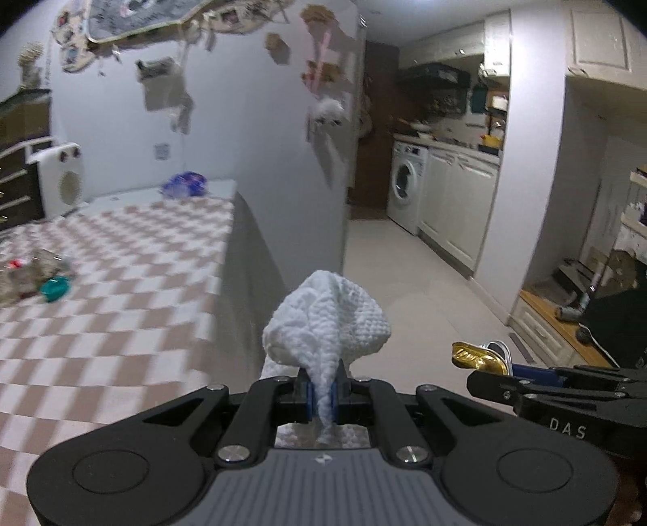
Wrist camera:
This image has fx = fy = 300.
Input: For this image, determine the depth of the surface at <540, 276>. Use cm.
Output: Somewhere near 143.9 centimeters.
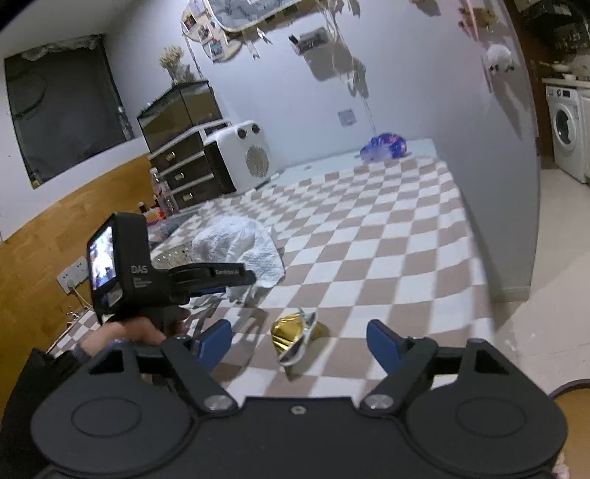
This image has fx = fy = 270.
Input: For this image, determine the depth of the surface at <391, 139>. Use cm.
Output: Somewhere near 63.5 centimeters.
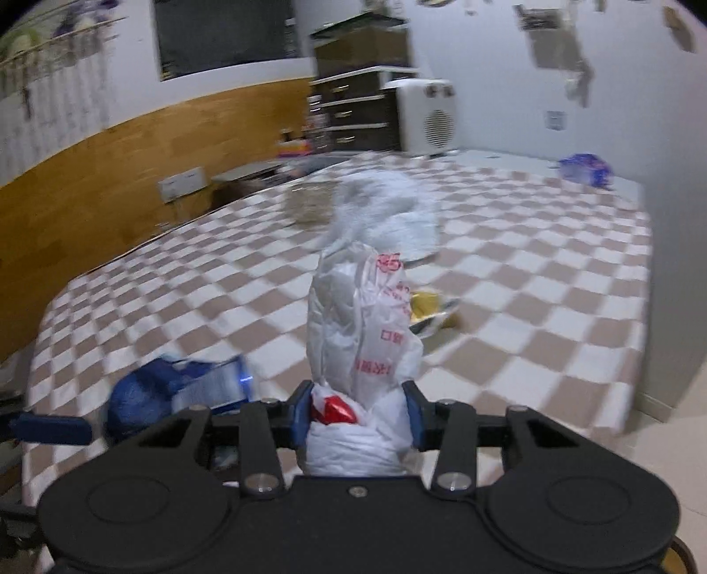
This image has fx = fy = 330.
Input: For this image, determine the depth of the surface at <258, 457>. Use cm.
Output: Somewhere near 6.6 centimeters.
